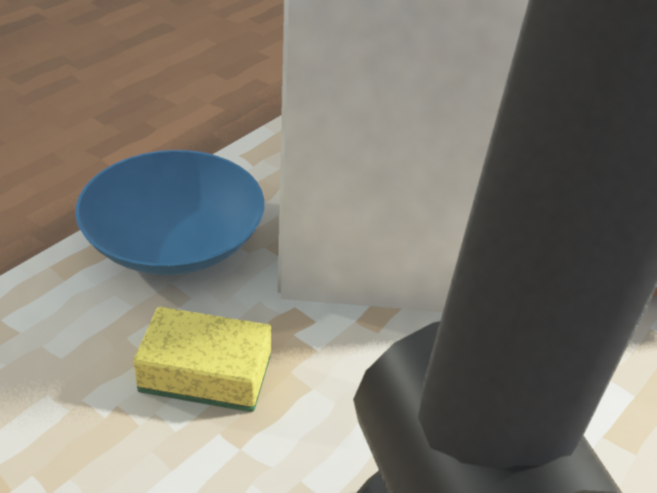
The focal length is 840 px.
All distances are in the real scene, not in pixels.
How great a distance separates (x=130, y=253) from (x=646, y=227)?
0.521 meters

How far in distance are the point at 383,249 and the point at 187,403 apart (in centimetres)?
19.3

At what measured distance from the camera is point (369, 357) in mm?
668

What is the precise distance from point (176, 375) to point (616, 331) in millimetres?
352

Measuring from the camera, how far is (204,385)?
0.608 meters

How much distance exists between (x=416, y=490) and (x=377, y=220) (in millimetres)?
274

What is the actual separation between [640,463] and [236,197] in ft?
1.332

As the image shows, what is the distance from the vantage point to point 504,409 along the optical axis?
370 millimetres

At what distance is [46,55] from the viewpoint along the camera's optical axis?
224.4 cm

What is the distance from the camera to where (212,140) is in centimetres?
198.0

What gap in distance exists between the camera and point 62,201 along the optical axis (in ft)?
5.828

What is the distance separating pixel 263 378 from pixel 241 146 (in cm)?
31.9

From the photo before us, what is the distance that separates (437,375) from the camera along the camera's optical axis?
39.9 cm

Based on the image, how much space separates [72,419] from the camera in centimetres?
60.5

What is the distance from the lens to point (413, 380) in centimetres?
44.0

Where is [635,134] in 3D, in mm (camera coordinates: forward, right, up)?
(277, 100, 36)

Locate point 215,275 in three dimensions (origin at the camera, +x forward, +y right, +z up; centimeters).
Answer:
(72.9, -9.8, -2.5)

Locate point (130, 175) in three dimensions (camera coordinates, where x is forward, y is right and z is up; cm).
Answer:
(78.2, -18.5, 6.6)
